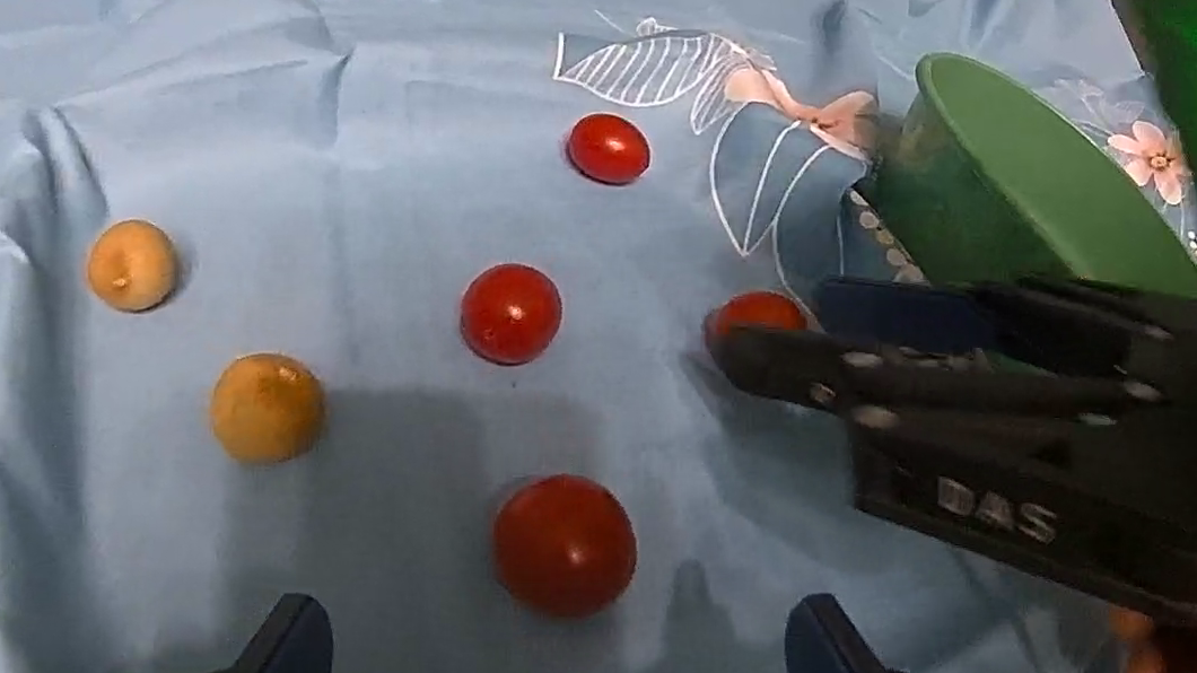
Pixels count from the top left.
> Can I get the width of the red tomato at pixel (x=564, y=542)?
roughly 3.0 cm
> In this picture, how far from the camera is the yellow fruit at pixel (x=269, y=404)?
roughly 14.4 cm
